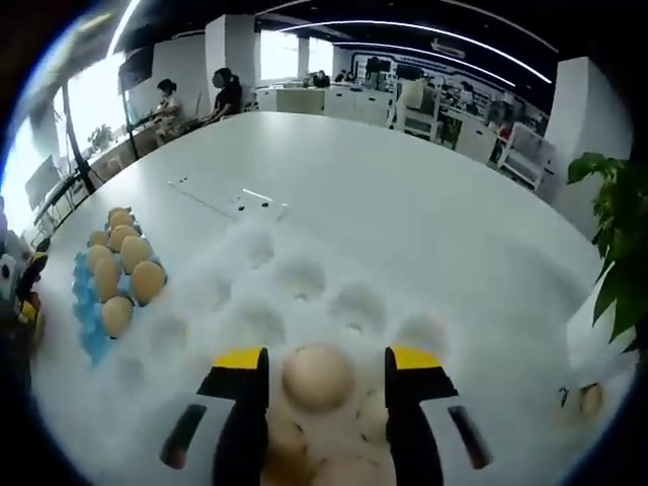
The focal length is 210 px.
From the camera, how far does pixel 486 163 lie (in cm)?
161.0

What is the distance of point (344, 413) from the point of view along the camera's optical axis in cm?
9.1

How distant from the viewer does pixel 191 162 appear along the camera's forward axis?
0.409 meters

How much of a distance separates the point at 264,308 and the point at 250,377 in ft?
0.227

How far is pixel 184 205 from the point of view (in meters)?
0.281

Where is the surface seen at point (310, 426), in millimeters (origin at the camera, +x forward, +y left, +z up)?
(84, 9, -92)

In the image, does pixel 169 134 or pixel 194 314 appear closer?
pixel 194 314

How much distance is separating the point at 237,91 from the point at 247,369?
2.451 m

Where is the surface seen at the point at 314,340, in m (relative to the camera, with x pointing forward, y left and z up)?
(0.130, 0.008, -0.058)

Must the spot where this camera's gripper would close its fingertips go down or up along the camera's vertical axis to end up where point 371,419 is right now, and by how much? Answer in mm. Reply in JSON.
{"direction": "down", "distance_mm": 36}

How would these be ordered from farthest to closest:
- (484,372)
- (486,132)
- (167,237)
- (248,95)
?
1. (248,95)
2. (486,132)
3. (167,237)
4. (484,372)

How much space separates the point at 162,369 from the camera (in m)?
0.100

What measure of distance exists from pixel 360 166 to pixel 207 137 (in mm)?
555

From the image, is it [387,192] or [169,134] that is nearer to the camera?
[387,192]

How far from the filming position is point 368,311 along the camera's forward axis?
148mm

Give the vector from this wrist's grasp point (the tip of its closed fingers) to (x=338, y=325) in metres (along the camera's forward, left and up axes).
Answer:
(0.012, 0.003, 0.005)

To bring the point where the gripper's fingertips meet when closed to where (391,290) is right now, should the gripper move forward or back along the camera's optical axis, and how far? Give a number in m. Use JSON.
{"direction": "forward", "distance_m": 0.034}

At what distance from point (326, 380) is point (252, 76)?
478.8 centimetres

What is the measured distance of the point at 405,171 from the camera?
38.1 centimetres

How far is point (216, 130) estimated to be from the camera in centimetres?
62.8

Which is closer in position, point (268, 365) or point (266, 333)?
point (268, 365)

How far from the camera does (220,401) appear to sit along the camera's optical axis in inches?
2.34

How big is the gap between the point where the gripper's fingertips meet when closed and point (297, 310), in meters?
0.040

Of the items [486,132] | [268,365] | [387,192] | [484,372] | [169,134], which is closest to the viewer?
[268,365]

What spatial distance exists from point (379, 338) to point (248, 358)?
0.084m

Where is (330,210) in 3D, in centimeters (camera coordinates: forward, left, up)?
(27.5, -0.5, 5.4)

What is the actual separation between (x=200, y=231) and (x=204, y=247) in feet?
0.109
